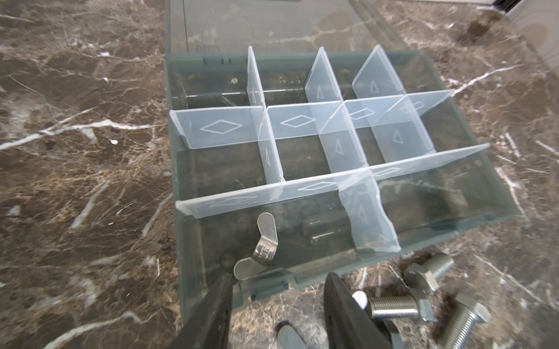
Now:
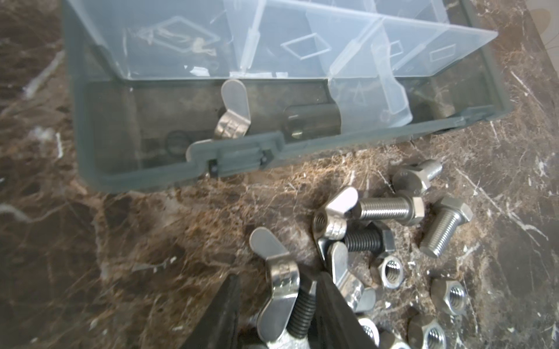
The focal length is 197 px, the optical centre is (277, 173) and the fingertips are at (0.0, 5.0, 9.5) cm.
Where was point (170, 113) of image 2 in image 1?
[223, 235]
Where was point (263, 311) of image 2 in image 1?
out of view
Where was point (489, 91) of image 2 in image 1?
[493, 189]
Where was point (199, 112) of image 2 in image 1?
[241, 231]
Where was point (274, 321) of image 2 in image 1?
out of view
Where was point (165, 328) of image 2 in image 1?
out of view
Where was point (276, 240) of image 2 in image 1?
[299, 338]
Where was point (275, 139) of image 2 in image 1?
[294, 276]
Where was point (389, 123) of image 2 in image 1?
[385, 245]
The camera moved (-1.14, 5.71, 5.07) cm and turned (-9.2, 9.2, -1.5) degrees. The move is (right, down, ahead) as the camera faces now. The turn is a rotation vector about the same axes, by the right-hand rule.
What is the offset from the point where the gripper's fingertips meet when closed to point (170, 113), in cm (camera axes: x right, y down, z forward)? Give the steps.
Same point in image 1: (223, 235)
Lens distortion: small, but non-square pixels can throw off triangulation
Depth by eye ≈ 12.0 cm
Right of the camera ≈ -6.5 cm
Down from the camera ≈ -3.5 cm
From the fingertips = (right, down, depth) - fingertips = (-6.5, -3.5, 12.0) - (0.0, 5.0, 9.5) = (-6.5, -8.5, 2.5) cm
Between the fingers? no
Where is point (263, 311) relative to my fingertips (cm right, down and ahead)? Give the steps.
Same point in image 1: out of view, so can't triangulate
Depth by eye ≈ 10.7 cm
Right of the camera ≈ -0.7 cm
Down from the camera ≈ 7.0 cm
From the fingertips = (right, down, depth) - fingertips = (-0.7, 7.0, 10.7) - (0.0, 5.0, 9.5) = (-0.7, 2.0, 1.2) cm
Between the fingers? no
